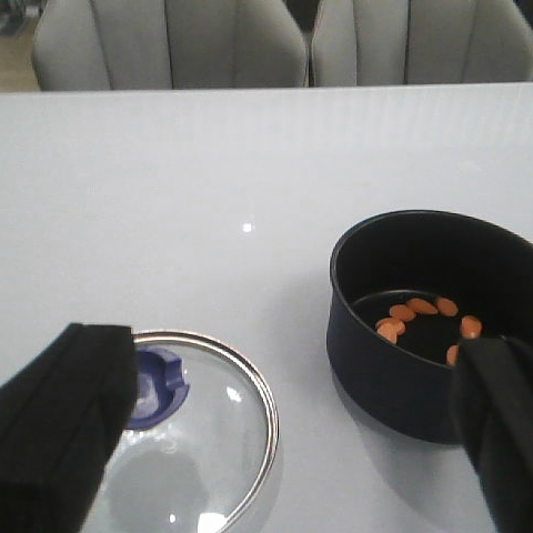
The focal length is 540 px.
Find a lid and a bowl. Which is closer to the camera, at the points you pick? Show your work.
Lid: at (190, 463), depth ≈ 35.0 cm
Bowl: at (436, 258), depth ≈ 45.6 cm
Compare the depths: 35.0 < 45.6
Answer: lid
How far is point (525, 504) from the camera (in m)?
0.075
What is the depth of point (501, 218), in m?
0.604
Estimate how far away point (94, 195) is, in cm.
58.4
